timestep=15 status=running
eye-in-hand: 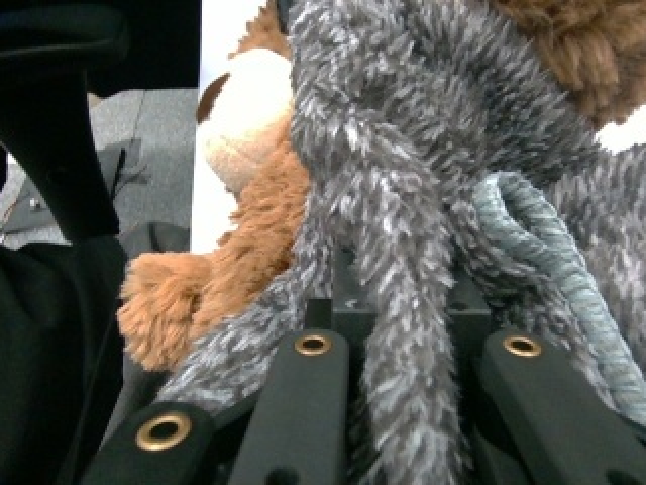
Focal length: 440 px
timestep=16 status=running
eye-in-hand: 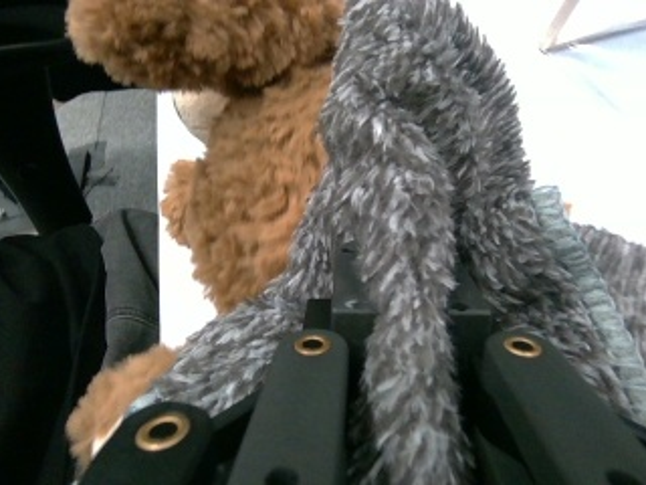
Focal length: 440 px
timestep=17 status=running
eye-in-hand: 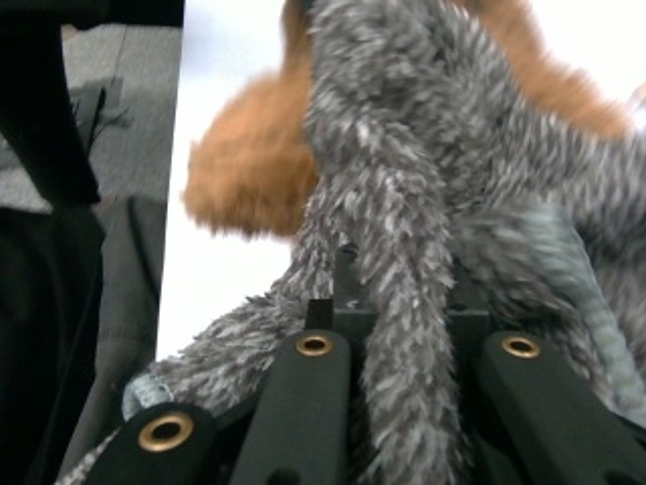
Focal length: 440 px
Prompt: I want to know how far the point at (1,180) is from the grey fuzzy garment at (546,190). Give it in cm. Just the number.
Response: 142.8

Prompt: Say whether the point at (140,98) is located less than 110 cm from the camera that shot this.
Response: no

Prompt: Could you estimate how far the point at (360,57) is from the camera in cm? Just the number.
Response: 10.4

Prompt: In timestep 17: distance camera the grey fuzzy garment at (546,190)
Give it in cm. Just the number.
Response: 11.8

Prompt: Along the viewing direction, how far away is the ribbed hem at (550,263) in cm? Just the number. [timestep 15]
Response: 9.2

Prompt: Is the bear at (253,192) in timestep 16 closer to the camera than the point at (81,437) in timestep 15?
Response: yes

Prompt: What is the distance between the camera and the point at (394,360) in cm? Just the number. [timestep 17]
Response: 7.1

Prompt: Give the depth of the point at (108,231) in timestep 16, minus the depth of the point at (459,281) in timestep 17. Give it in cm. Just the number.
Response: 33.3

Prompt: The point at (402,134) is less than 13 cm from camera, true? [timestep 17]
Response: yes

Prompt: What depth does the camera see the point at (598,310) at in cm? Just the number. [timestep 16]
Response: 9.8

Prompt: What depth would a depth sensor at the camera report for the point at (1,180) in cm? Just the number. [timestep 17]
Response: 120.3

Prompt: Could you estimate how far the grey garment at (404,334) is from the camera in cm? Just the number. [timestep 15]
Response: 7.0

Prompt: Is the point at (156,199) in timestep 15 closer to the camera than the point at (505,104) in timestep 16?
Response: no

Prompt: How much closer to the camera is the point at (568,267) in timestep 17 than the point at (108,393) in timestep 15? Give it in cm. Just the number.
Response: 19.3

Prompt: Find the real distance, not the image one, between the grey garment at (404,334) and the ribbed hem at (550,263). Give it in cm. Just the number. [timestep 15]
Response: 4.4

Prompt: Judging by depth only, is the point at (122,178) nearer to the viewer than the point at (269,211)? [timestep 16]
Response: no

